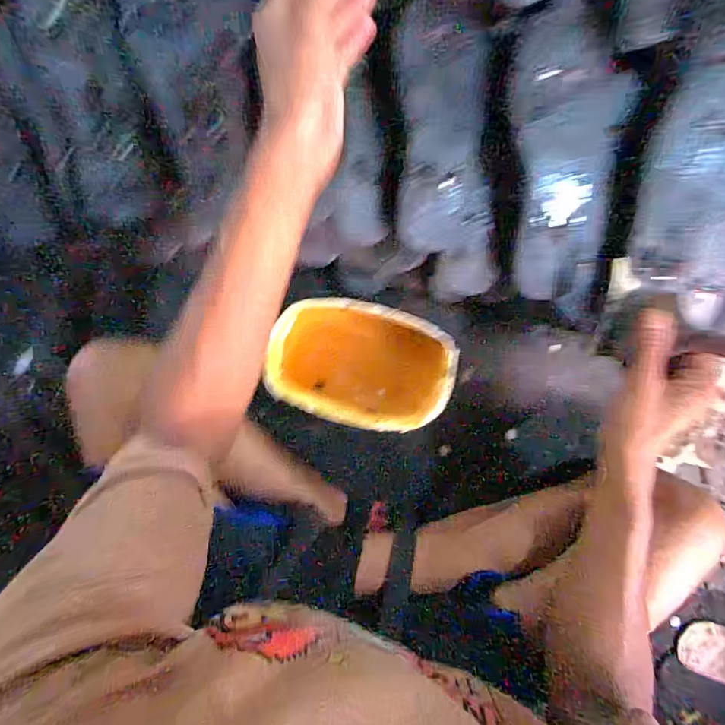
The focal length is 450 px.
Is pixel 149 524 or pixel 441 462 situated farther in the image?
pixel 441 462

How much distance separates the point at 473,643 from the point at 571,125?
505mm

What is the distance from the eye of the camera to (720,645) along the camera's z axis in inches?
21.34

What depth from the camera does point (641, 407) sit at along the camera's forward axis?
39.8 centimetres

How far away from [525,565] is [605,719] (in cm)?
12.6

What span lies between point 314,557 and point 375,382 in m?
0.200

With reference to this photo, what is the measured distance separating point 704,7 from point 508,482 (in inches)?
18.25

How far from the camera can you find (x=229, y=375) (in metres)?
0.333

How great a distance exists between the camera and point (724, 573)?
0.549 metres

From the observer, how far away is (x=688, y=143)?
1.364 feet

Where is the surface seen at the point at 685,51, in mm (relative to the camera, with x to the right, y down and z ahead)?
(286, -276, 399)

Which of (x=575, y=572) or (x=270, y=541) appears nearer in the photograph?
(x=575, y=572)

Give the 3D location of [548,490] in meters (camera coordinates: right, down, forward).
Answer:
(0.192, 0.133, 0.462)

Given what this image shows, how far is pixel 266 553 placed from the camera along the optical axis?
457mm

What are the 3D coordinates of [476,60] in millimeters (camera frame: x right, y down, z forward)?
(106, -281, 418)

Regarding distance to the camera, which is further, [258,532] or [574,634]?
[258,532]

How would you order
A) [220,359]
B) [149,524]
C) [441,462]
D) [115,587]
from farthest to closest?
1. [441,462]
2. [220,359]
3. [149,524]
4. [115,587]

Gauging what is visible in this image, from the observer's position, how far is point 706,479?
541mm

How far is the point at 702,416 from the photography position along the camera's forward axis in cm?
52.3

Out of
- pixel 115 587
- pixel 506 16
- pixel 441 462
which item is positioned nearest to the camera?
pixel 115 587

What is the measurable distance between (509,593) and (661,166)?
17.22 inches

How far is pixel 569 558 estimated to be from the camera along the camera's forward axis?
42.8 centimetres

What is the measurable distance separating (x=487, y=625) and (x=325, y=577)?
0.166 m
